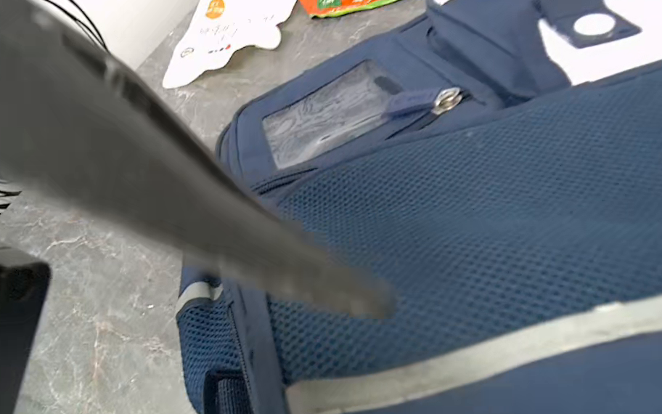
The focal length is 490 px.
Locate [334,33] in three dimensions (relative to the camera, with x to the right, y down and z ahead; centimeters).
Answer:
(0.0, -14.7, 48.1)

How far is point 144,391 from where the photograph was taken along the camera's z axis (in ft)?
1.040

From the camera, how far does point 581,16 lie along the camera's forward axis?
24.8cm

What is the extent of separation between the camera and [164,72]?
0.550 m

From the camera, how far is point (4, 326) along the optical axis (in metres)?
0.100

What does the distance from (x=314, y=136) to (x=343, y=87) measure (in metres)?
0.048

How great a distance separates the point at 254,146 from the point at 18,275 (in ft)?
0.868

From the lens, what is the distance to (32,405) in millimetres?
341

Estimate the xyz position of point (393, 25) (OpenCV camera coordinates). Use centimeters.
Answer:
(5.1, -14.4, 45.8)

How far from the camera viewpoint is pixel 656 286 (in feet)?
0.329

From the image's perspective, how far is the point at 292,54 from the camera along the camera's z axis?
48.4 centimetres

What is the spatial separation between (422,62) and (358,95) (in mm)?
47

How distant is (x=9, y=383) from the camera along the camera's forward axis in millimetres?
107

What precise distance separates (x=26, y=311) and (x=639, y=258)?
0.448 ft

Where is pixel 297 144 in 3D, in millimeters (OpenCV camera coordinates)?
(-25, -39, 351)

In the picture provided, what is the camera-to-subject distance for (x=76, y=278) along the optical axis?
40.6 centimetres

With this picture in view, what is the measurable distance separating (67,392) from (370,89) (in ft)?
1.008

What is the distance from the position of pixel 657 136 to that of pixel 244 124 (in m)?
0.284
